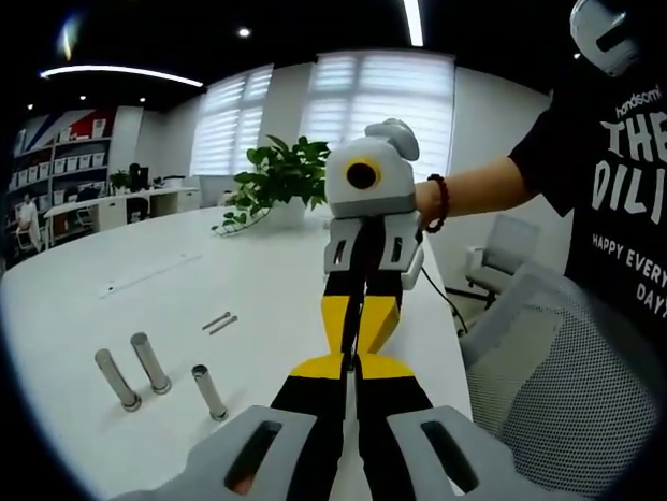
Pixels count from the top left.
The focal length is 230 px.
Input: Check the photo: how much farther is the spot at [218, 163] than the spot at [218, 420]? Report lengths in meters. Round it.
Output: about 3.2 m
Input: What is the Euclidean distance between the spot at [437, 134] and the spot at [333, 377]? Report lengths in meters. Round it.
Output: about 2.7 m
Input: How far is the spot at [193, 146] to the spot at [218, 420]? Report lengths in meters. Round it.
Output: about 4.9 m
Input: Compared with the spot at [467, 129], is the spot at [415, 238] farther from the camera?
Output: no
